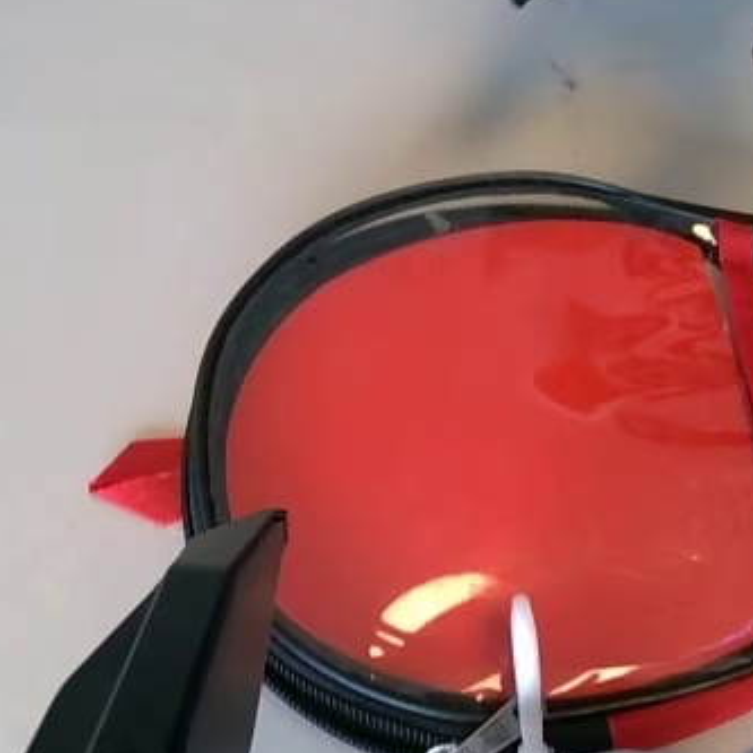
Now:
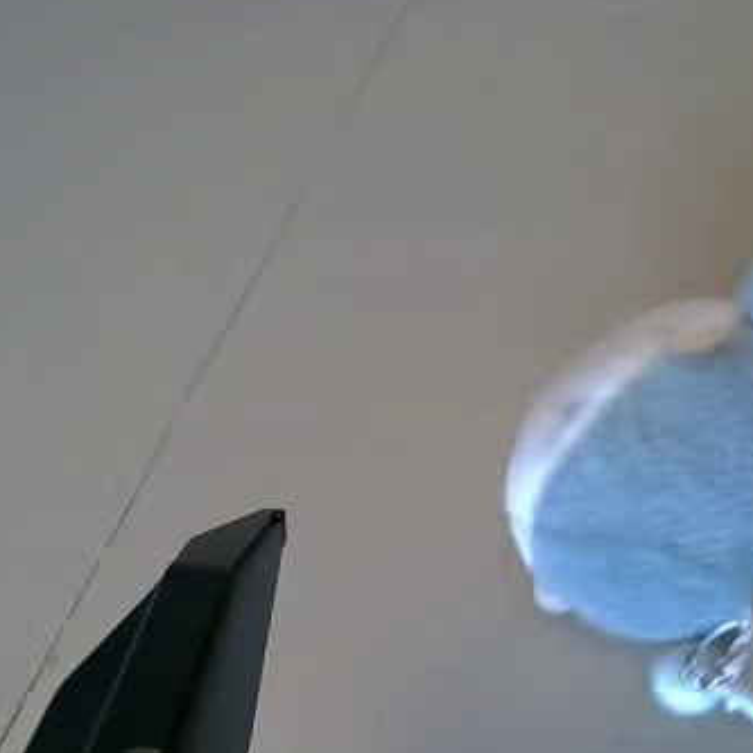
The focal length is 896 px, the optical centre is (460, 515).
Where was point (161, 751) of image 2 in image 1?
on the gripper
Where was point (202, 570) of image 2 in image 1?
on the gripper
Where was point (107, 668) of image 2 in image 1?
on the gripper
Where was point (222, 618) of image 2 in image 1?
on the gripper
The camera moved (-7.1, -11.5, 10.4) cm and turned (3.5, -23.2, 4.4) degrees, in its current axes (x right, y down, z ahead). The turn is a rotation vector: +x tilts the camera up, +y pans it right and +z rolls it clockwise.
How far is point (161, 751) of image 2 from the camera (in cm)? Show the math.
Match in image 1: it moves with the camera, so can't triangulate
Depth by eye ≈ 7.8 cm
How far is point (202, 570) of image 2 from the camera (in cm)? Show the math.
Match in image 1: it moves with the camera, so can't triangulate
Depth by eye ≈ 10.2 cm
